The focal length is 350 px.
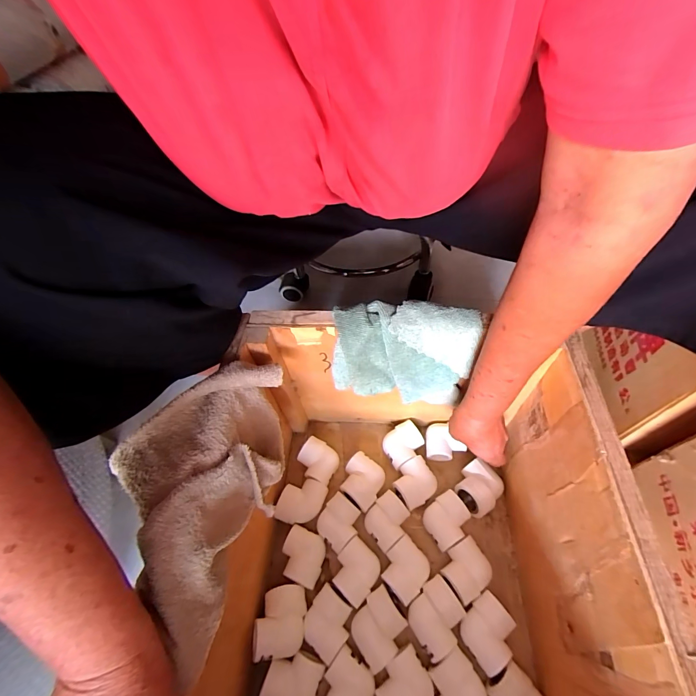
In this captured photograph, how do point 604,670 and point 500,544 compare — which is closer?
point 604,670

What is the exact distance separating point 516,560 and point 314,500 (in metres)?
0.27

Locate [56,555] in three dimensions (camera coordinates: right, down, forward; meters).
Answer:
(-0.140, 0.100, 0.167)

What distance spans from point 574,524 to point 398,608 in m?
0.23

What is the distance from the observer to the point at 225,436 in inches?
11.87

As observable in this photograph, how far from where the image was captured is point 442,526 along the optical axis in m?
0.44

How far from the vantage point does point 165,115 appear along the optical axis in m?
0.17

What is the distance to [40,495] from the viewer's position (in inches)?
6.52

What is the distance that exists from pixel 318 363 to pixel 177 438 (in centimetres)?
17.3

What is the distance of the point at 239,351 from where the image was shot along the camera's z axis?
1.150 ft

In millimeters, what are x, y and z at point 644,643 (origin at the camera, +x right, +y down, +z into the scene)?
(188, 187, 220)

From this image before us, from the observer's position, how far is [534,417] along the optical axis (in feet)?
1.26

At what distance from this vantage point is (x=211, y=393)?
31.4cm

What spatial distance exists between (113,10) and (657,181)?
245 millimetres

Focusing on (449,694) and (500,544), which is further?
(500,544)

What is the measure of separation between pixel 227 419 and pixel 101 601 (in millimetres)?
148

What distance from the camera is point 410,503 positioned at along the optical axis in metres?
0.46

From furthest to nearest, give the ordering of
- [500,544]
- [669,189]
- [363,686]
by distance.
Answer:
1. [500,544]
2. [363,686]
3. [669,189]

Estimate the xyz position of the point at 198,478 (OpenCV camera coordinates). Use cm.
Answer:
(-11.6, 10.1, 27.0)

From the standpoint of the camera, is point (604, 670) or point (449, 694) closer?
point (604, 670)

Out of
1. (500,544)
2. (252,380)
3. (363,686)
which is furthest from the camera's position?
(500,544)

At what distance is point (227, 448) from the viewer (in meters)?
0.30

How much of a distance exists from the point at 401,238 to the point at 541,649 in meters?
0.75
